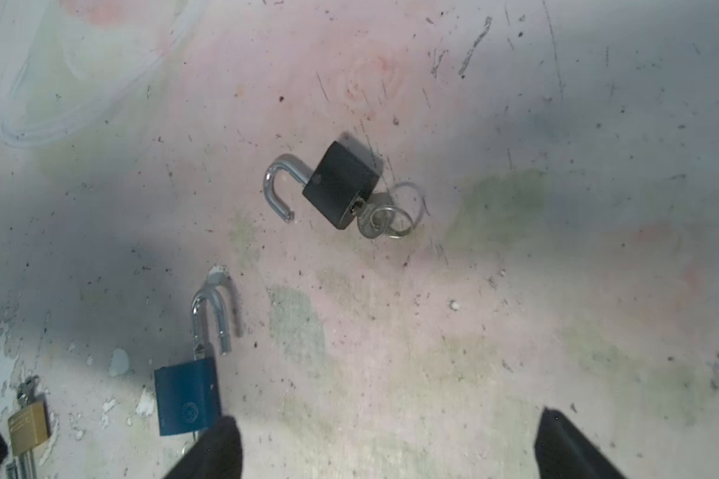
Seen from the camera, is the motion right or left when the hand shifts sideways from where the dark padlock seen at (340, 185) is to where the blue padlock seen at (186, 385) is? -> left
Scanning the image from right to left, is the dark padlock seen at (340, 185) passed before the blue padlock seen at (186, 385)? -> yes
